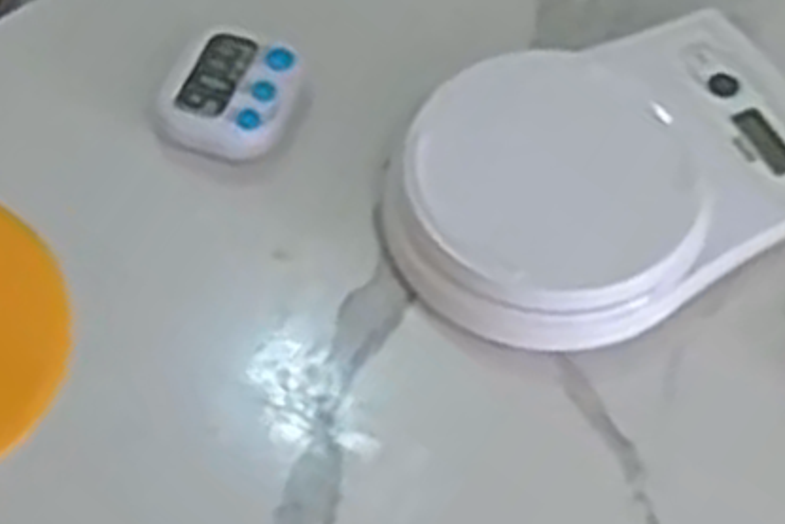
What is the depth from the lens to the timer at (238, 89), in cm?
69.3
